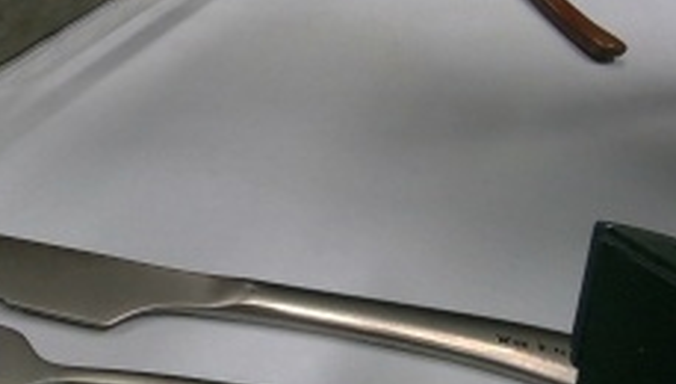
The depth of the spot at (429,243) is 20.6 cm.
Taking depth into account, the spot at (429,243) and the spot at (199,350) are 8.2 cm apart.
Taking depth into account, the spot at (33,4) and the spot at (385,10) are 15.7 cm apart.
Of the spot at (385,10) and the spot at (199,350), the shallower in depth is the spot at (199,350).
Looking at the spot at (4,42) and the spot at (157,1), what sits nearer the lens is the spot at (4,42).
